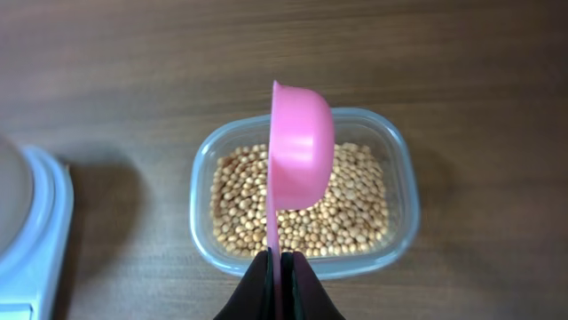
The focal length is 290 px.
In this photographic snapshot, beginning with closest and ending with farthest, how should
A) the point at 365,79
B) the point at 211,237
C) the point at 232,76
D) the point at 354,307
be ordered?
the point at 211,237, the point at 354,307, the point at 365,79, the point at 232,76

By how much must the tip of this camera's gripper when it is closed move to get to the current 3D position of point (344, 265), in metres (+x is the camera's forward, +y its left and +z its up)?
(0.091, -0.041, -0.034)

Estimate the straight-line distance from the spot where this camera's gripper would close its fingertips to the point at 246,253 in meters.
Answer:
0.117

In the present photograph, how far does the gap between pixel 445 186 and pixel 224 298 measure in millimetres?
221

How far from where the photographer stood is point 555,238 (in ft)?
0.756

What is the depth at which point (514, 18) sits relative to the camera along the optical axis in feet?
1.011

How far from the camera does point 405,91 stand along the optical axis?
297mm

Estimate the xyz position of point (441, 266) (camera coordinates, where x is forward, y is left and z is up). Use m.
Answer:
(0.236, -0.133, -0.088)

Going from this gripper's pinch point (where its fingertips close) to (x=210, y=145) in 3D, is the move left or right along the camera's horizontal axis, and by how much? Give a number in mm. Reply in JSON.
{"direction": "left", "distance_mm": 55}

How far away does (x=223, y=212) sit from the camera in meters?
0.222

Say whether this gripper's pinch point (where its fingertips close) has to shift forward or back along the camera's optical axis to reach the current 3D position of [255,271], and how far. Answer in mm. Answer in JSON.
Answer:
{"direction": "back", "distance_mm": 18}

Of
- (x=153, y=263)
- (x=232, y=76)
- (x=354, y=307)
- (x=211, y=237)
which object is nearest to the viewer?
(x=211, y=237)

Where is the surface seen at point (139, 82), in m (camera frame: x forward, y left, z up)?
(0.356, 0.176, 0.096)

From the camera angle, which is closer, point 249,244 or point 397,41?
point 249,244

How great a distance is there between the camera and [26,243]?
10.32 inches

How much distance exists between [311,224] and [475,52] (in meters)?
0.254

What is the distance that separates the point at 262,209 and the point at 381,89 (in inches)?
7.10

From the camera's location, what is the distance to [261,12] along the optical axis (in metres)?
0.366

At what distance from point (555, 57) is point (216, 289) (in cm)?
39.8

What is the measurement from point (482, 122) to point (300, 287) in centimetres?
28.6

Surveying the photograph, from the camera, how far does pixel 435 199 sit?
0.837 ft

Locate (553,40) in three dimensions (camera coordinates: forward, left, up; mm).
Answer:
(292, -278, 121)

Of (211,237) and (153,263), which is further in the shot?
(153,263)

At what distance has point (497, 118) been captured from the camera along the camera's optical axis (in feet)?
0.893

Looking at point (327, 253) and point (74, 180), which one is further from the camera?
point (74, 180)

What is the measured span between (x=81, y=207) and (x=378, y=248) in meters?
0.303

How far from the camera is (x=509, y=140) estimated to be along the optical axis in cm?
26.3
